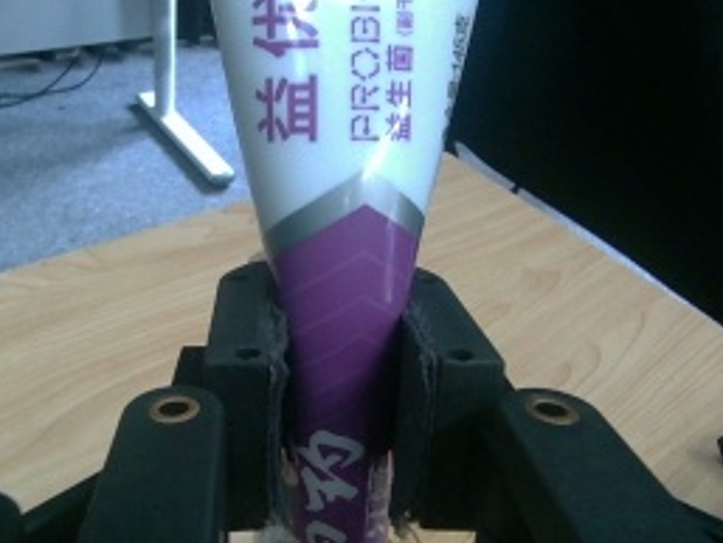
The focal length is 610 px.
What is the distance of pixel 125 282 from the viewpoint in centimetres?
38.4

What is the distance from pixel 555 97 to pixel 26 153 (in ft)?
4.033

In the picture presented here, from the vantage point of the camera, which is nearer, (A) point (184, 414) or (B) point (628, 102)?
(A) point (184, 414)

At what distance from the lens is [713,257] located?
115.9cm

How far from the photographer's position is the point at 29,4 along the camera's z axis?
1306mm

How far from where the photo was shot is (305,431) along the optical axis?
8.5 centimetres

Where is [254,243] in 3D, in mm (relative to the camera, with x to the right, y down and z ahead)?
(-79, -20, 443)

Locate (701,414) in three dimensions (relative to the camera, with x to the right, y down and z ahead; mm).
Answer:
(207, 89, 406)

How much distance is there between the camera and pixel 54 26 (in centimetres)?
137.1

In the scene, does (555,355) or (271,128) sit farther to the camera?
(555,355)

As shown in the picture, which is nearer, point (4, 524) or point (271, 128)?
point (4, 524)

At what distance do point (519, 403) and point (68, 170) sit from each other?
1.577m

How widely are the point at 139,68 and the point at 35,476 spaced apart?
191.1cm

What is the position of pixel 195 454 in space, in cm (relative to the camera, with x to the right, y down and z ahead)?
(-1.8, 1.9, 6.2)

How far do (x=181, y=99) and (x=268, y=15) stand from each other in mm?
1897

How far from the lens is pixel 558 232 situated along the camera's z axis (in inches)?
21.08

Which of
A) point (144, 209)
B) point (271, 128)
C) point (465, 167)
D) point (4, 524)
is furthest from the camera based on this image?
point (144, 209)

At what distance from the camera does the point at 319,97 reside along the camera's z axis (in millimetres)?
72

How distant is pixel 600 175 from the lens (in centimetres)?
121.6

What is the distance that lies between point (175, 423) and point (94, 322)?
31.8cm

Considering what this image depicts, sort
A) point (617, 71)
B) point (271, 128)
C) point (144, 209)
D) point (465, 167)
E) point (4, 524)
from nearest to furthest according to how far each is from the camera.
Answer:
1. point (4, 524)
2. point (271, 128)
3. point (465, 167)
4. point (617, 71)
5. point (144, 209)

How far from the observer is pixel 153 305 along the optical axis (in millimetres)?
373

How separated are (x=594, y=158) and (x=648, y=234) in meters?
0.169
